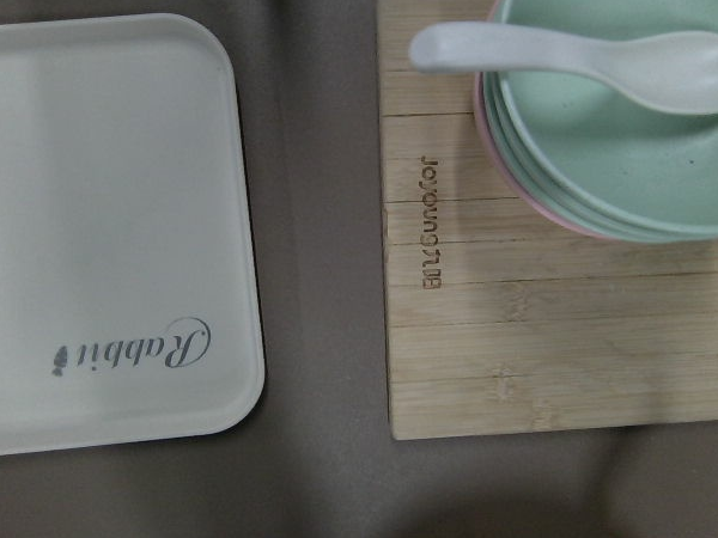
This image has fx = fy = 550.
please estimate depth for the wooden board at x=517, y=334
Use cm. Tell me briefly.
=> The wooden board at x=517, y=334 is at a depth of 30.3 cm.
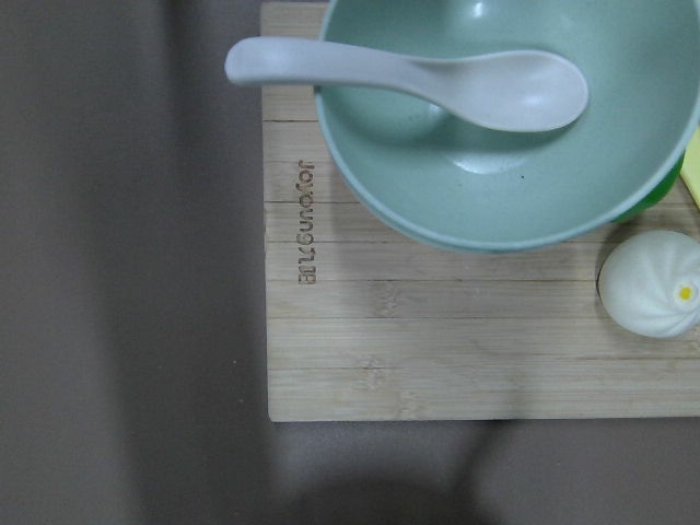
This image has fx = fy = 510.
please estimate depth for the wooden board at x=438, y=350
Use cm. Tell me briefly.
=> The wooden board at x=438, y=350 is at a depth of 30.0 cm.
